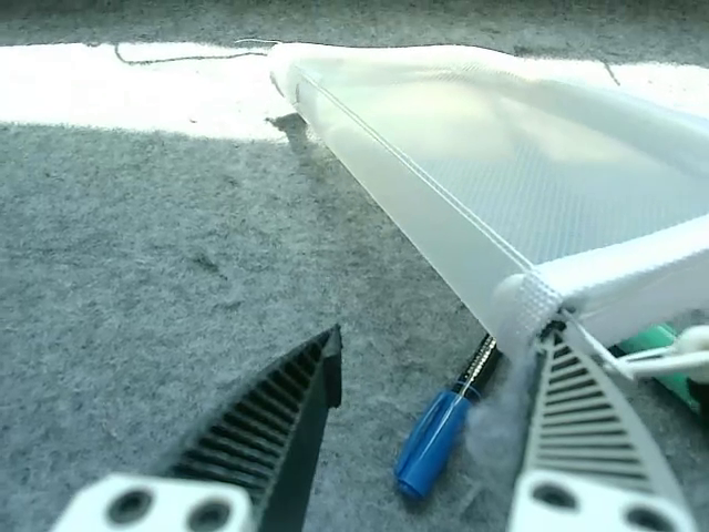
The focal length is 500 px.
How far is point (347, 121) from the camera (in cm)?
20.4
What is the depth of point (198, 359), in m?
0.211
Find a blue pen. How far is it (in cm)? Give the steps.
Location: (433, 442)
Endpoints: (430, 406), (463, 423)
Apparent span = √((463 - 430)² + (423 - 406)²) = 37 px
Actual span ≈ 1.4 cm
Distance from the camera = focal length · actual span / apparent span = 500 · 1.4 / 37 = 18.9 cm
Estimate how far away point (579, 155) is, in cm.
20.5
